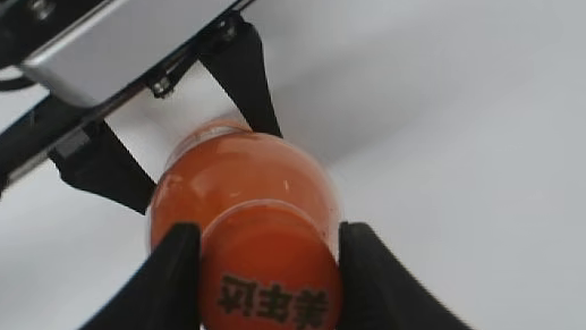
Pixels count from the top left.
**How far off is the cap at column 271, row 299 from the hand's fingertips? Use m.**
0.018 m

